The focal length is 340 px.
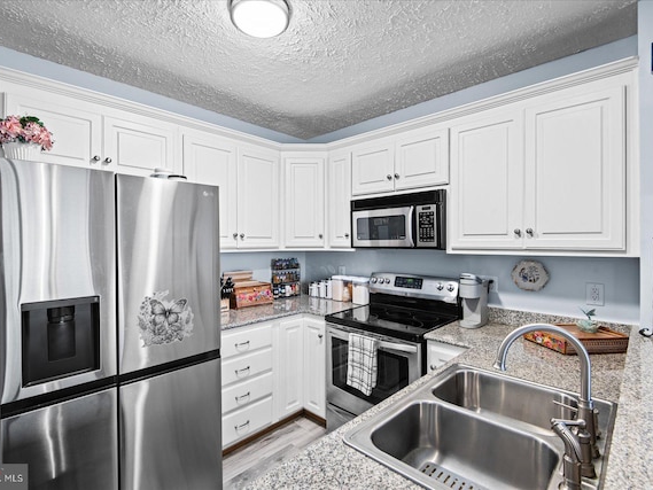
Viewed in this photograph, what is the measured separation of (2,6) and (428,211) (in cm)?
249

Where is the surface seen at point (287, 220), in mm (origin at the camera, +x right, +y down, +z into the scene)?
(-350, -214, 2986)

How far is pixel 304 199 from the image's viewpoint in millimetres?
2991

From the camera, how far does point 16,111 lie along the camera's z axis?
64.6 inches

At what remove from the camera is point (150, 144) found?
7.14ft

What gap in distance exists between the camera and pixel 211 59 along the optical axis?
200 centimetres

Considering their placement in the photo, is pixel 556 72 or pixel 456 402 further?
pixel 556 72

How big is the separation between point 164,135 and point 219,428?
1.88 metres

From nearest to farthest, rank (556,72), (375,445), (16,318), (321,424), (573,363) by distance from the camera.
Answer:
(375,445)
(16,318)
(573,363)
(556,72)
(321,424)

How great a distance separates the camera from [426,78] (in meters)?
2.33

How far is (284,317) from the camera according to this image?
8.41ft

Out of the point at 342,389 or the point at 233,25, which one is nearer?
the point at 233,25

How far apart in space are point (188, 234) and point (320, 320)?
1219mm

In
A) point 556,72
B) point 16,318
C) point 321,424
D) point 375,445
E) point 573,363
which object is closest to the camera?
point 375,445

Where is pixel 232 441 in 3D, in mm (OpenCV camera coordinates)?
(-641, 1328, 2273)

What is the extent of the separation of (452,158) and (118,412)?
2.34 meters

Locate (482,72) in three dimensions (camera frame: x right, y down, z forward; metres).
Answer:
(1.02, -1.13, 2.27)

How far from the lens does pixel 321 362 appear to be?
256 centimetres

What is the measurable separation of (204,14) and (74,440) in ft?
6.61

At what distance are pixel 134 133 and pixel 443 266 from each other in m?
2.32

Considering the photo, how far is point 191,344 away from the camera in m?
1.81

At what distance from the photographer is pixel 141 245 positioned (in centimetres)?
162

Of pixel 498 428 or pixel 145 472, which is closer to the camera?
pixel 498 428
